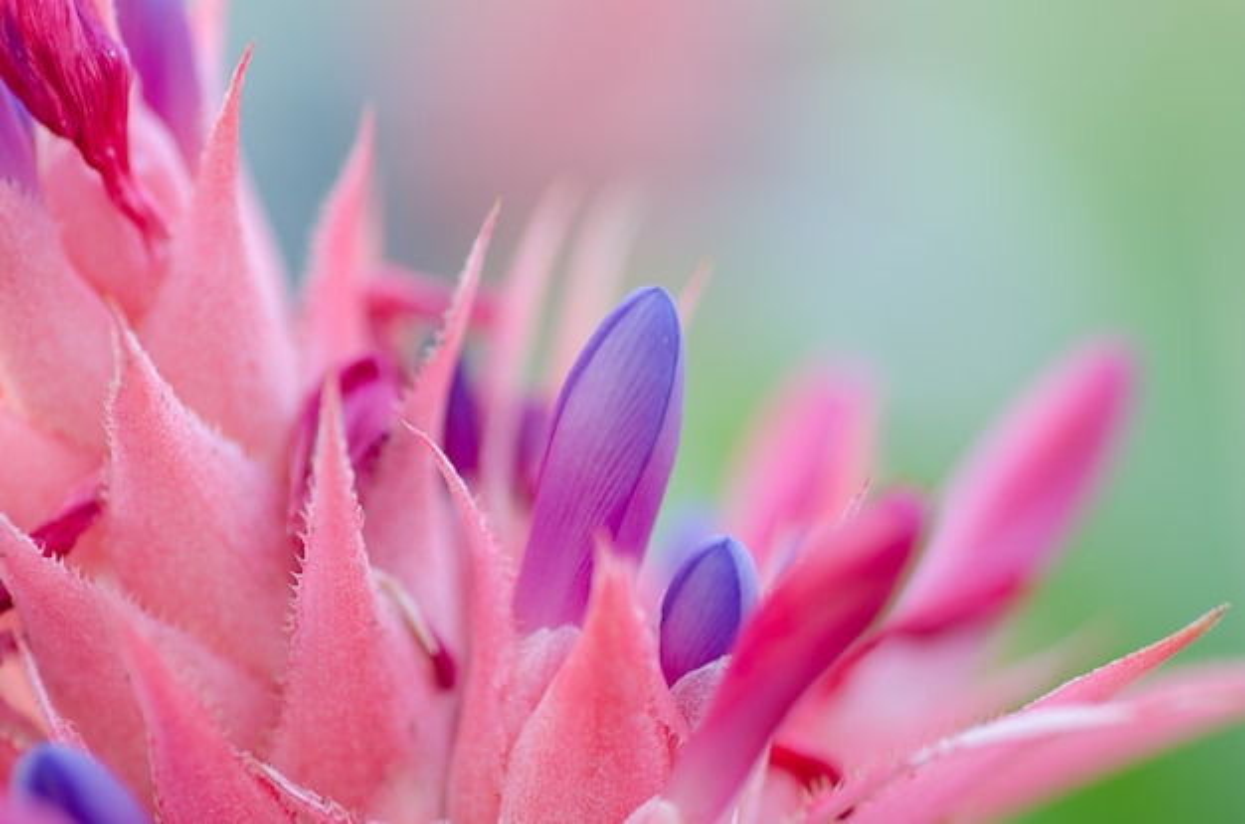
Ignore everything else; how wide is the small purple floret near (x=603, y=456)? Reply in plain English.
Maybe 0.6 centimeters.

